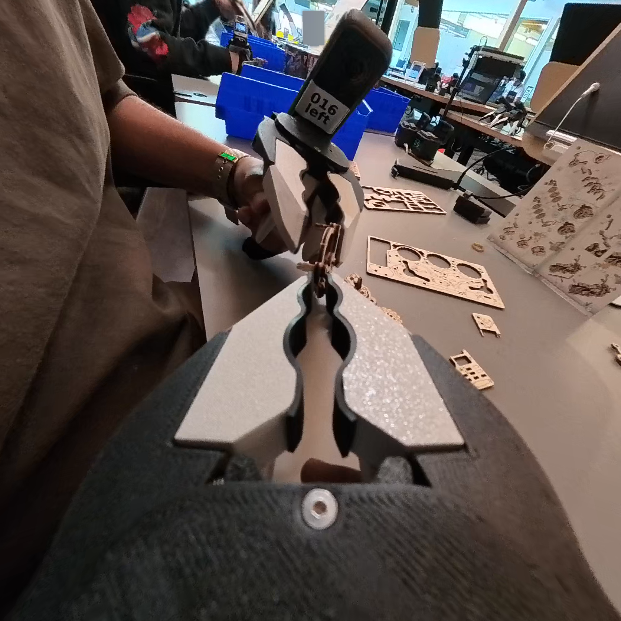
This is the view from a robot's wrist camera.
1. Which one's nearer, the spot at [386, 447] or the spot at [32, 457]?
the spot at [386, 447]
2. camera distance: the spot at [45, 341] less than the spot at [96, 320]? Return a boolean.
true
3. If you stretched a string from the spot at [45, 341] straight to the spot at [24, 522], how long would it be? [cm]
7.5 cm
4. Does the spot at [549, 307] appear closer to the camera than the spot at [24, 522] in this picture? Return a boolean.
false
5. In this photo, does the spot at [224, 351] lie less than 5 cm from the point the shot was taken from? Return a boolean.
false
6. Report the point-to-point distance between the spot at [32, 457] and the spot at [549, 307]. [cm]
47.9 cm
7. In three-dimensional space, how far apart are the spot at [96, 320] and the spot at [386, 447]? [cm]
18.6 cm
